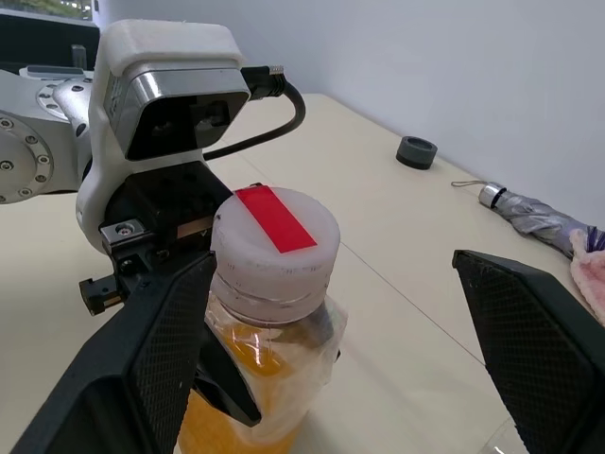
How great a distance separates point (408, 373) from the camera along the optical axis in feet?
0.933

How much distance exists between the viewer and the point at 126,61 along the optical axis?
110mm

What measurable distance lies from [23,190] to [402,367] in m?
0.279

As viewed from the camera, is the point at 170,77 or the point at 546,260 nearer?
the point at 170,77

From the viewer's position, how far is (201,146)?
0.503ft

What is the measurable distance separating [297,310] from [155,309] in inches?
2.38

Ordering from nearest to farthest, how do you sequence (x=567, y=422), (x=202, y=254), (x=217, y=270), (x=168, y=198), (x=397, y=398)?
(x=567, y=422) → (x=202, y=254) → (x=217, y=270) → (x=168, y=198) → (x=397, y=398)

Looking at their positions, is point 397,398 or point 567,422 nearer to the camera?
point 567,422

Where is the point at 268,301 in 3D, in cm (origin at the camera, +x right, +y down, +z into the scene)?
(-0.9, 2.3, 11.6)

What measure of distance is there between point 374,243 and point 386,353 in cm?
15.8

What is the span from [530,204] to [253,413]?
0.546 metres

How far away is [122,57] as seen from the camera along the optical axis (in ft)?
0.358

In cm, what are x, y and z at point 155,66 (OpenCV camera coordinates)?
(-4.4, -4.9, 11.3)

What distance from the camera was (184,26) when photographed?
121 millimetres

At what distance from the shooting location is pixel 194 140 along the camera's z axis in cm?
14.6

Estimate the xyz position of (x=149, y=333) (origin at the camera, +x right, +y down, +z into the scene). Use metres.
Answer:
(-0.025, 0.018, 0.063)

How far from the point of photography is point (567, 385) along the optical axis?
0.062 metres

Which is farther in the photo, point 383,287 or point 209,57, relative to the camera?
point 383,287

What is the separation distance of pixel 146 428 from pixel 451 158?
29.33 inches

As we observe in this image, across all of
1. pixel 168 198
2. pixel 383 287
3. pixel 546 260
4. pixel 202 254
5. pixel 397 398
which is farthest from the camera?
pixel 546 260

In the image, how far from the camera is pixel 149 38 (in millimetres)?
113

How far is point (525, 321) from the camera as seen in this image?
73 millimetres

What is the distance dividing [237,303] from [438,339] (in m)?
0.257
